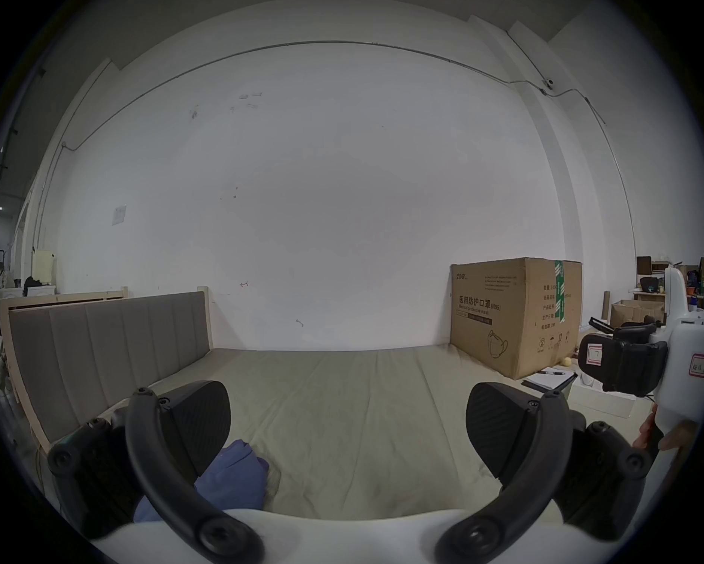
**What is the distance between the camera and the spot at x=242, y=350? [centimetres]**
111.0 centimetres from the camera.

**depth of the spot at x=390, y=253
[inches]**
About 47.7 inches.

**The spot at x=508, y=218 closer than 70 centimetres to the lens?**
No.

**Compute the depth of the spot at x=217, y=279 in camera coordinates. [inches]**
44.2 inches.

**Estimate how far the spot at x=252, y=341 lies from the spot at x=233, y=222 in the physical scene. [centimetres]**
About 71.8 centimetres, straight-line.

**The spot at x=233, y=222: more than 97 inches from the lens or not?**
No.

